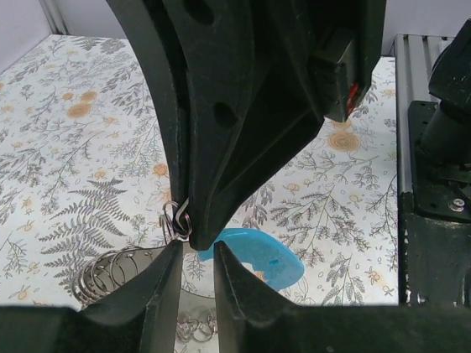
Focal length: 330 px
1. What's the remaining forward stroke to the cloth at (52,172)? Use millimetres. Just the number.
235
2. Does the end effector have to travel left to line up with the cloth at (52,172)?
yes
